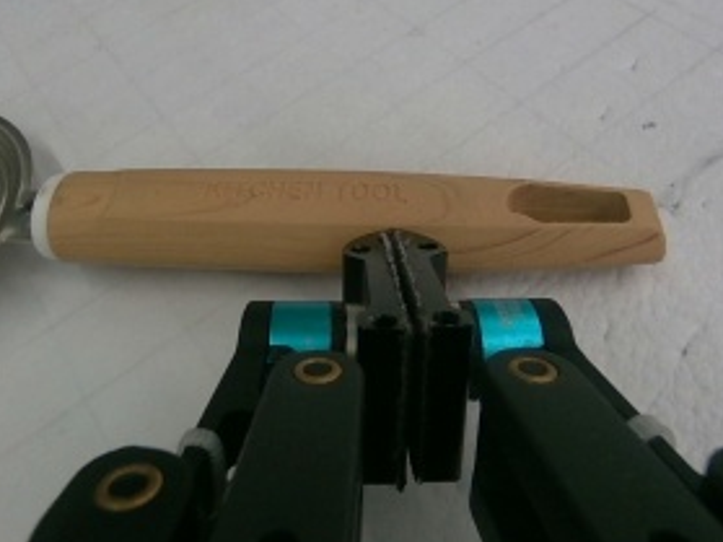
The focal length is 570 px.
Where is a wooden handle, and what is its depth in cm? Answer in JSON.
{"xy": [200, 219], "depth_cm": 10.0}
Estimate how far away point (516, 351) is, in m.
0.070
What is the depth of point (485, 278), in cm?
9.7
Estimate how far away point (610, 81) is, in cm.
13.6
